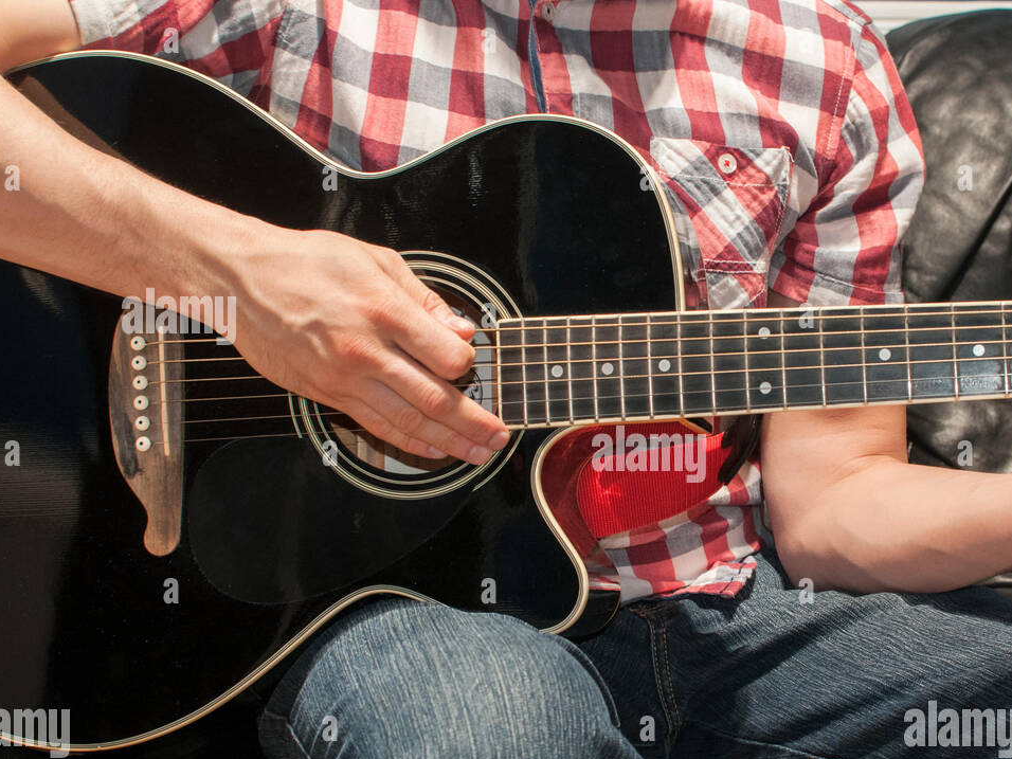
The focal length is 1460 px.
**Question:** depth from camera for the guitar bridge at (148, 425)
(Unit: centimeters) Answer in JSON.
**Answer:** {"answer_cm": 77.1}

**Question:** Give the true size of the guitar bridge at (148, 425) along its longest axis. (Unit: centimeters) Answer in JSON.
**Answer:** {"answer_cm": 13.2}

